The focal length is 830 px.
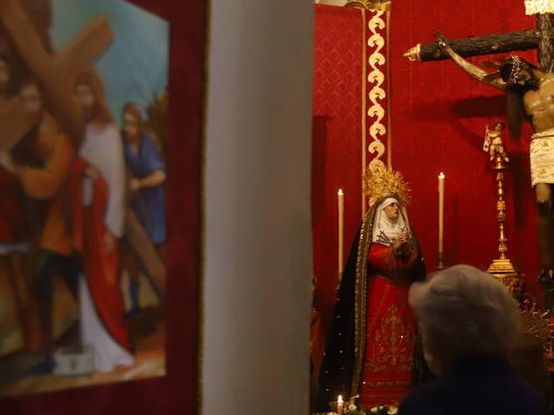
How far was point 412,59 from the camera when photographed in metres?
7.36

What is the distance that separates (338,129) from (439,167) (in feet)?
3.61

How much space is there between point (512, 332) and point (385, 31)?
265 inches

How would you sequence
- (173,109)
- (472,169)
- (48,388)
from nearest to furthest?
1. (48,388)
2. (173,109)
3. (472,169)

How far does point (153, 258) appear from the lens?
1.32m

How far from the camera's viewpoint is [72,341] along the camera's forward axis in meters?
1.16

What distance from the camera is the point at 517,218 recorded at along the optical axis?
23.8 feet

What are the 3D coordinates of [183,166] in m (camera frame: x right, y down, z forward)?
(-0.15, -0.07, 1.41)

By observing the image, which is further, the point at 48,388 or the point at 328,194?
the point at 328,194

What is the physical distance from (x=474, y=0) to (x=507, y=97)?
1.31m

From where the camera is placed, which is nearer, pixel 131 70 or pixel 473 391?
pixel 131 70

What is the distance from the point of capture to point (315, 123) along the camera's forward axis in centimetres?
811

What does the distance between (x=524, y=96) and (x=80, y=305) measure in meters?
5.96

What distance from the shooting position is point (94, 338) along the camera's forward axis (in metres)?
1.20

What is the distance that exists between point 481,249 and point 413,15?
2322mm

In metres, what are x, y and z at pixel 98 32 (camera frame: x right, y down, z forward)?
(-0.24, -0.24, 1.22)

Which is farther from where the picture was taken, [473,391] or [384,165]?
[384,165]

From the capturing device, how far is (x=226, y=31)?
1.57 m

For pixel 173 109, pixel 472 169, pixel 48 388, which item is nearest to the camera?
pixel 48 388

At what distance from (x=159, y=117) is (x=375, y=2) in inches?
294

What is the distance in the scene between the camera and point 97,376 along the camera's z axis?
1201 millimetres

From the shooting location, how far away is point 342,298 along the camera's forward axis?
22.9 ft

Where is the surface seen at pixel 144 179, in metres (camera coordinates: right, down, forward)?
(-0.20, -0.04, 1.30)
